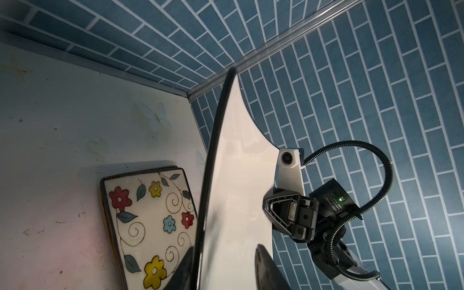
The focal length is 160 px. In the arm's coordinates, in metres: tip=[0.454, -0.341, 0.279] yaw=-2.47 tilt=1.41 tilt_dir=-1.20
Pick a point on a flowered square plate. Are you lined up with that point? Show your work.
Flowered square plate: pixel (150, 213)
Spot straight below the gripper: (31, 283)
Gap right in the image ~ 0.116 m
Gap up in the image ~ 0.127 m
Image right, in the arm's axes = (cos(yaw), sin(yaw)) = (cos(-2.47), sin(-2.47)) = (-0.783, -0.622)
Image up, in the arm's axes = (-sin(yaw), cos(yaw)) = (0.622, -0.783)
Move = gap right * image right + gap up * image up = 0.116 * (-0.783, -0.622) + 0.127 * (0.622, -0.783) = (-0.012, -0.172) m
Goal = tip + move = (0.454, -0.341) + (-0.012, -0.172) = (0.442, -0.513) m
Distance to move = sqrt((-0.012)**2 + (-0.172)**2) = 0.172 m
Lined up (within 0.02 m)? 0.172 >= 0.02, so no
